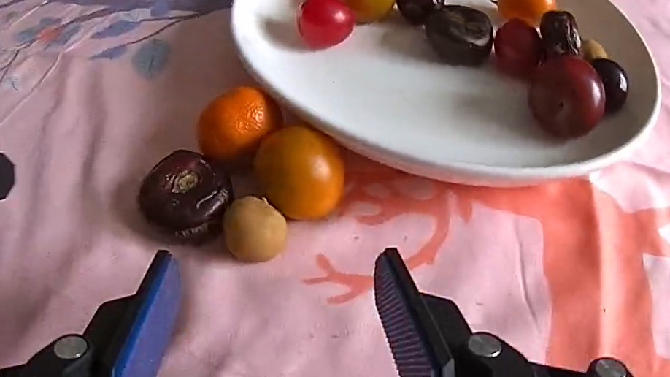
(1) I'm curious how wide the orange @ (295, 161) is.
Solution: Roughly 1.4 in.
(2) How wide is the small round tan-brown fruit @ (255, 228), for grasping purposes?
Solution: Roughly 0.9 in.
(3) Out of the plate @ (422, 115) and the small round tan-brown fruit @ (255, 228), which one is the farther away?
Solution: The plate.
